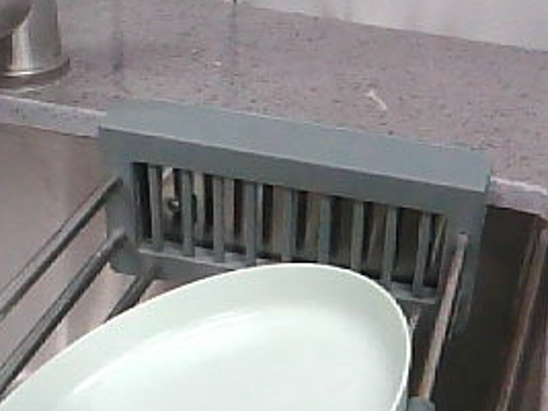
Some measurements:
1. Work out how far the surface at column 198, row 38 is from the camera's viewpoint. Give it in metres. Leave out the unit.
0.620
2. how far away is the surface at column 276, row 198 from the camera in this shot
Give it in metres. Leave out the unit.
0.504
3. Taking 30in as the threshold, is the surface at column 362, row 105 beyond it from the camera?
Nope.
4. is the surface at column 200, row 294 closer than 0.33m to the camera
Nope.
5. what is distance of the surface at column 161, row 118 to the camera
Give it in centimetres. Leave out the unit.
52.2
